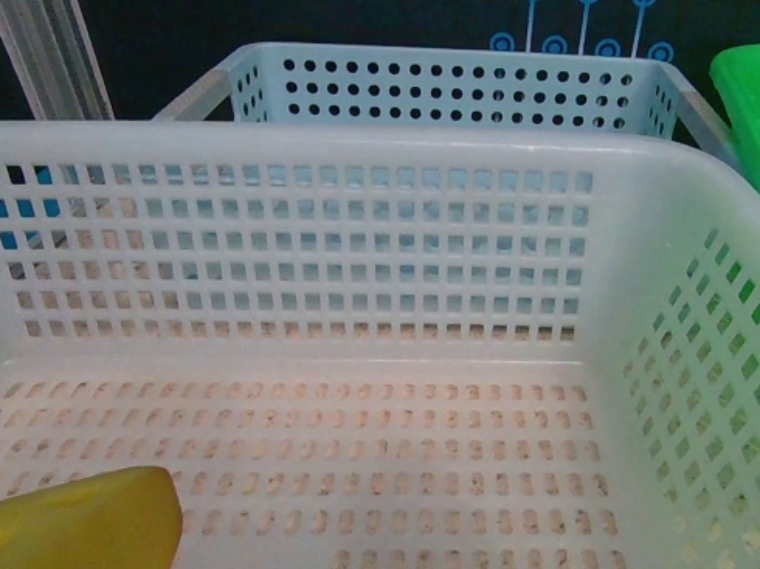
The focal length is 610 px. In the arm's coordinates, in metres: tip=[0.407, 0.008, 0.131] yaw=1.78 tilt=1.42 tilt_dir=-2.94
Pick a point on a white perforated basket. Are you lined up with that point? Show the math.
White perforated basket: pixel (276, 82)
Spot straight below the gripper: below the image
Error right in the image ≈ -0.143 m
Error up in the image ≈ 0.380 m
Image right, in the arm's axes = (cos(yaw), sin(yaw)) = (cos(1.78), sin(1.78)) = (-0.208, 0.978)
Image up, in the arm's axes = (-sin(yaw), cos(yaw)) = (-0.978, -0.208)
Move = error right × image right + error up × image up = -0.143 × (-0.208, 0.978) + 0.380 × (-0.978, -0.208) = (-0.342, -0.219) m
New position = tip + move = (0.407, 0.008) + (-0.342, -0.219) = (0.065, -0.211) m
Distance to move = √((-0.342)² + (-0.219)²) = 0.406 m
Lined up (within 0.02 m)? 0.406 ≥ 0.02, so no
